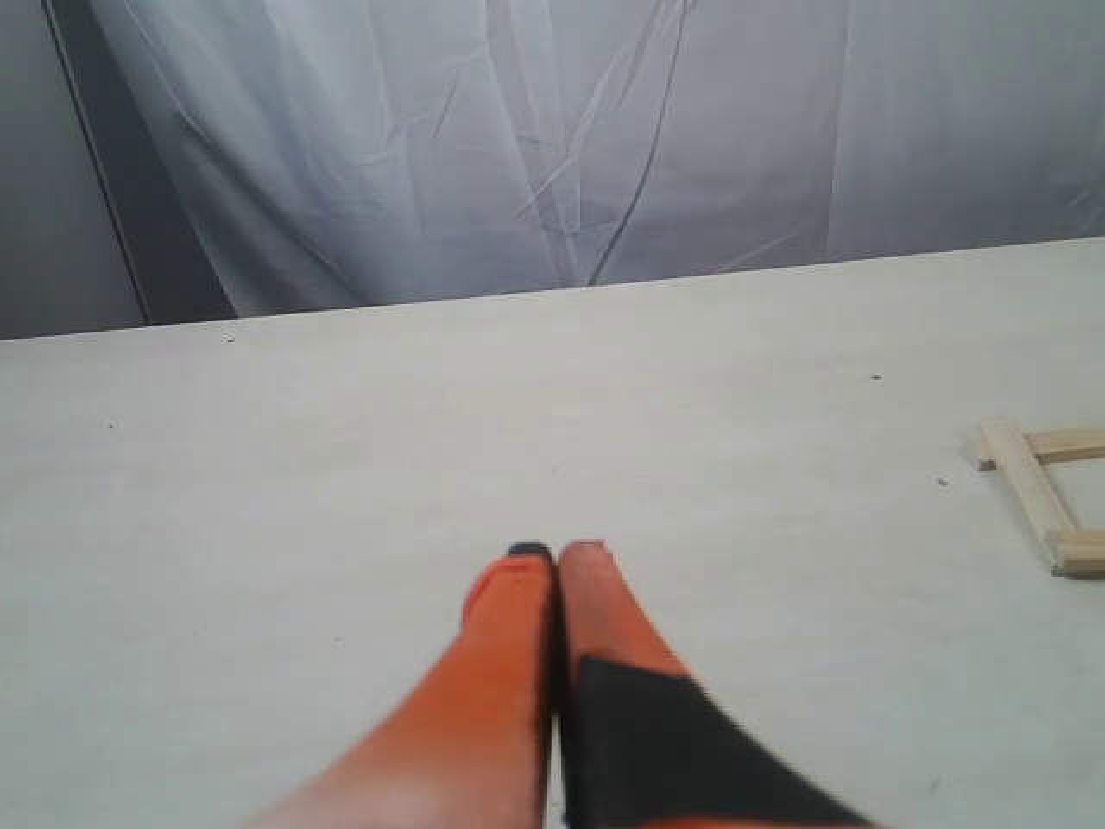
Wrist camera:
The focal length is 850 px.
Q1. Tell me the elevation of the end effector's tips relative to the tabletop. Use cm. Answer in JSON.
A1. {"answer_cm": 18.7}

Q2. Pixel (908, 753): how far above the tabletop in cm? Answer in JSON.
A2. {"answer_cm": 0.0}

